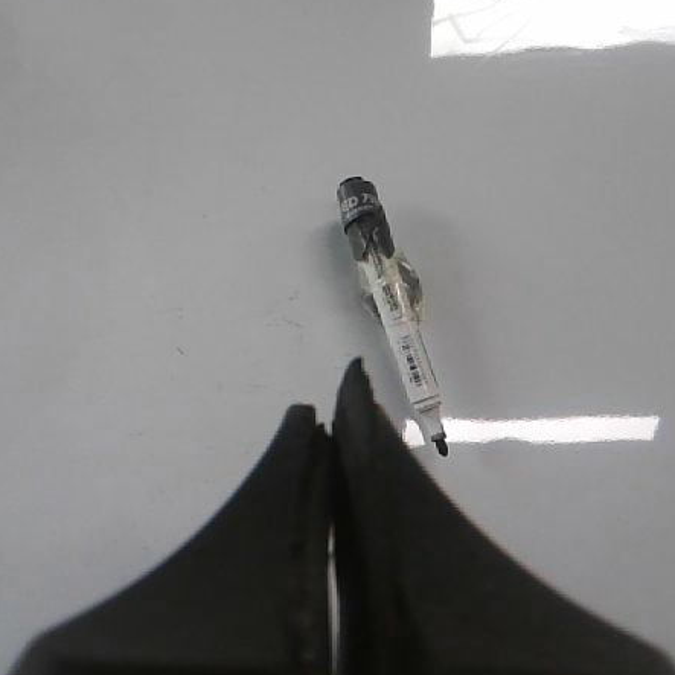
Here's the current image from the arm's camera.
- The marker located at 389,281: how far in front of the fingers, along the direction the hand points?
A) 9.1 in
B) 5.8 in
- A
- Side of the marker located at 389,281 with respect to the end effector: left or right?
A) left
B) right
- B
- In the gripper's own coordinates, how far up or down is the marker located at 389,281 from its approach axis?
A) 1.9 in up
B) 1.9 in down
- B
